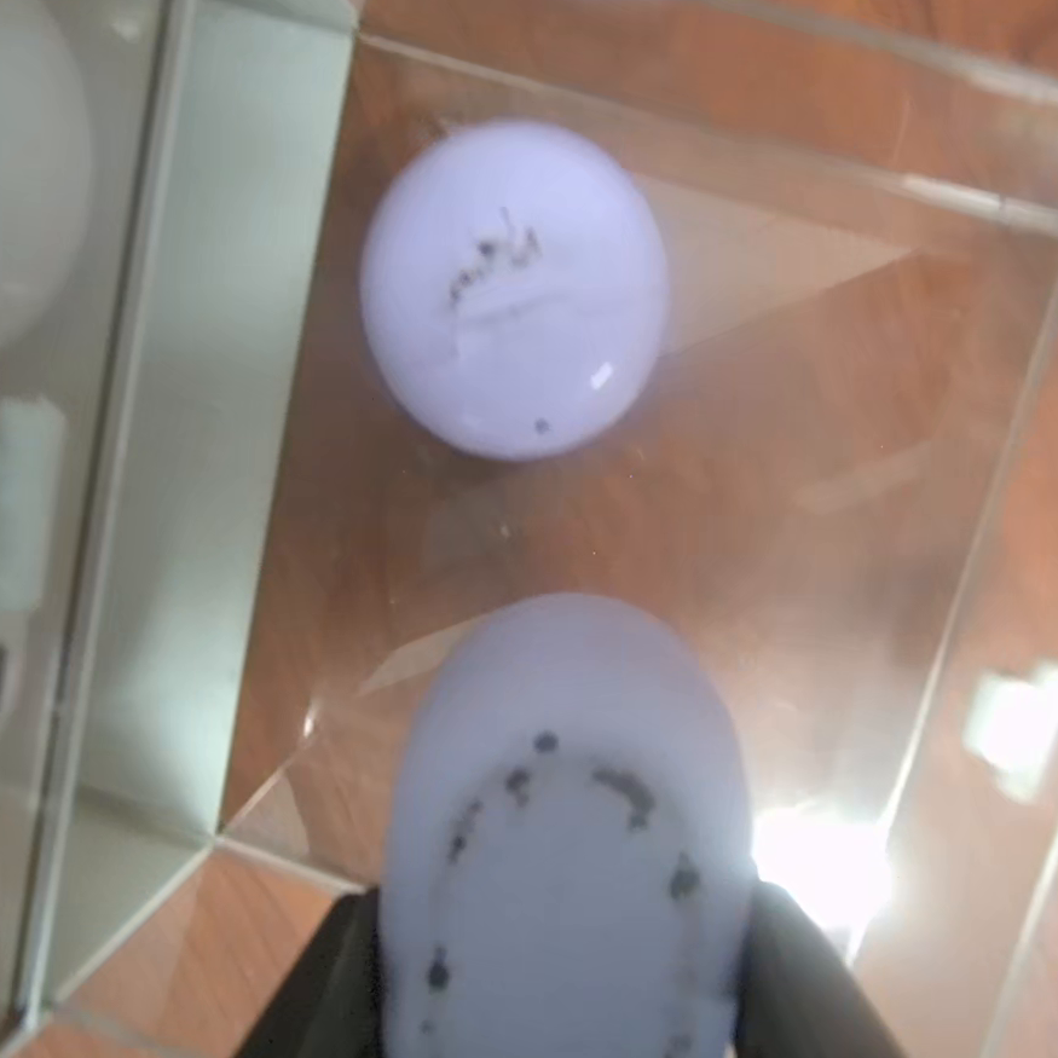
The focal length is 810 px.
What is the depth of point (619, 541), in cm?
15.2
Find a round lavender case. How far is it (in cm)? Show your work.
Location: (514, 281)
Edges: (363, 320), (665, 259)
Size in pixels = √((665 - 363)² + (320 - 259)²) = 308 px
Real size ≈ 4.9 cm
Depth = focal length × real size / size in pixels = 810 × 4.9 / 308 = 12.9 cm
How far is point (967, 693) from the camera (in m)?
0.15
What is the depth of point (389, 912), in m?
0.08
